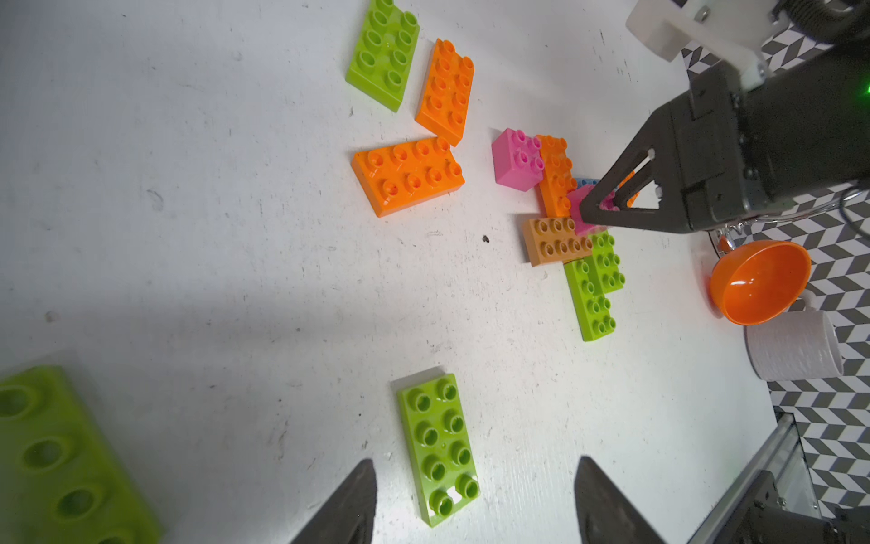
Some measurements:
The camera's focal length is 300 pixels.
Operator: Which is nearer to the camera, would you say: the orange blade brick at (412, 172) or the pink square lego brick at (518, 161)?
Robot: orange blade brick
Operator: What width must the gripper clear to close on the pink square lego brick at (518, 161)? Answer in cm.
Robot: 3
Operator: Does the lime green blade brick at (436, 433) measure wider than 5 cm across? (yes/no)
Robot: No
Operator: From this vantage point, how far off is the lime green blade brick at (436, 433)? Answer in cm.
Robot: 15
